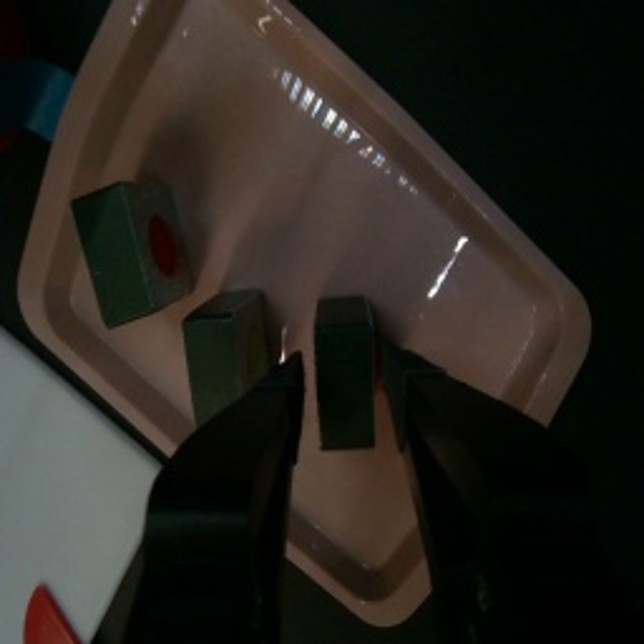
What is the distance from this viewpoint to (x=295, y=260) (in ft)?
0.56

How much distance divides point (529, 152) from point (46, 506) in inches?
10.17

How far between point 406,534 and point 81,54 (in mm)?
216

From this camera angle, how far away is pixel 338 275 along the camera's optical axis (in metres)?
0.17

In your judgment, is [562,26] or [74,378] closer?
[562,26]

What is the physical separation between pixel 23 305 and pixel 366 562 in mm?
180

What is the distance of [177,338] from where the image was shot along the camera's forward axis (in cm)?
18.0

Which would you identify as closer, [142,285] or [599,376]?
[142,285]

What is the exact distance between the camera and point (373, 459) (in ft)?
0.60

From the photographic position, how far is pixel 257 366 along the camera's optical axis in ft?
0.53

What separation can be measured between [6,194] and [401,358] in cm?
18.3

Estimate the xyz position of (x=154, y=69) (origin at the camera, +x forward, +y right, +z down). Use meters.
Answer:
(0.163, -0.071, -0.080)

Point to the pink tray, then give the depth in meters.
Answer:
(479,252), 0.166 meters

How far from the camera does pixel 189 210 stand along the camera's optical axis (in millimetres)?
171

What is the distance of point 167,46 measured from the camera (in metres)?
0.16

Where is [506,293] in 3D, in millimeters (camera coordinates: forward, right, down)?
(167, 78, -10)

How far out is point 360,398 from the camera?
14.0 centimetres

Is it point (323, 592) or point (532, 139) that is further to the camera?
point (323, 592)
